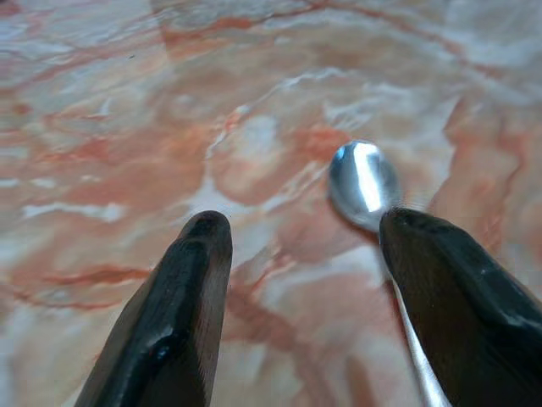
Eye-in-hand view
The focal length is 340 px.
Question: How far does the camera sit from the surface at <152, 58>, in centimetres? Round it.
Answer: 33 centimetres

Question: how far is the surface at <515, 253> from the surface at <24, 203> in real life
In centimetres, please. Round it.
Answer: 26 centimetres

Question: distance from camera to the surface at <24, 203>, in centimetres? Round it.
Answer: 20 centimetres

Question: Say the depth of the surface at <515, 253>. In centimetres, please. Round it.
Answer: 15 centimetres

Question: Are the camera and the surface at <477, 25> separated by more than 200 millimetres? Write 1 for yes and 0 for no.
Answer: 1

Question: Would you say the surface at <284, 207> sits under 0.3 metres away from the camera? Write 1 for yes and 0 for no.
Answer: 1

